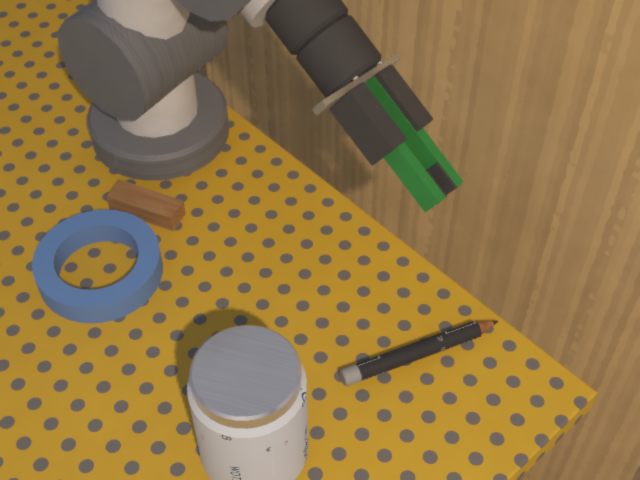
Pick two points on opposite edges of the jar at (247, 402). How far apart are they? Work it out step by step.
Physical size ≈ 8.2 cm
Endpoints: (189, 402), (306, 402)
Size in the image = 306 - 189 = 117 px
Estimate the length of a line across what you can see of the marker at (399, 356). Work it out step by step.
Physical size ≈ 15.0 cm
Endpoints: (341, 378), (497, 320)
Size in the image = √((497 - 341)² + (378 - 320)²) = 166 px
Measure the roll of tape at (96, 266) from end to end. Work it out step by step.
Physical size ≈ 11.2 cm
Endpoints: (37, 286), (158, 246)
Size in the image = √((158 - 37)² + (286 - 246)²) = 127 px
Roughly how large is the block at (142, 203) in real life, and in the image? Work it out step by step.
Physical size ≈ 7.6 cm
Endpoints: (109, 192), (182, 217)
Size in the image = √((182 - 109)² + (217 - 192)²) = 77 px
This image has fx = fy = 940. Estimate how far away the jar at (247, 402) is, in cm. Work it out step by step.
Depth = focal length · physical size / size in the image = 940 · 8.2 / 117 = 65.9 cm
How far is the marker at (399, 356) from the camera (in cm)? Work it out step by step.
Depth = focal length · physical size / size in the image = 940 · 15.0 / 166 = 84.9 cm
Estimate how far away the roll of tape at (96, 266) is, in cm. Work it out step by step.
Depth = focal length · physical size / size in the image = 940 · 11.2 / 127 = 82.9 cm
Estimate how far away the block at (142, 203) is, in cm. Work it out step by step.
Depth = focal length · physical size / size in the image = 940 · 7.6 / 77 = 92.8 cm
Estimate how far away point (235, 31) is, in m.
1.361
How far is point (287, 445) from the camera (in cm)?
67.9
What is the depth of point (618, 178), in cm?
94.0
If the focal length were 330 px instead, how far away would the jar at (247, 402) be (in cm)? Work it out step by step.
Depth = focal length · physical size / size in the image = 330 · 8.2 / 117 = 23.1 cm
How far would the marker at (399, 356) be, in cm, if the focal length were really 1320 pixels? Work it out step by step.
Depth = focal length · physical size / size in the image = 1320 · 15.0 / 166 = 119.3 cm
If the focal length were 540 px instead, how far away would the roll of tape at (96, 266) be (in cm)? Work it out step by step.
Depth = focal length · physical size / size in the image = 540 · 11.2 / 127 = 47.6 cm
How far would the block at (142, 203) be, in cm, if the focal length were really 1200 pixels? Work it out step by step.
Depth = focal length · physical size / size in the image = 1200 · 7.6 / 77 = 118.4 cm
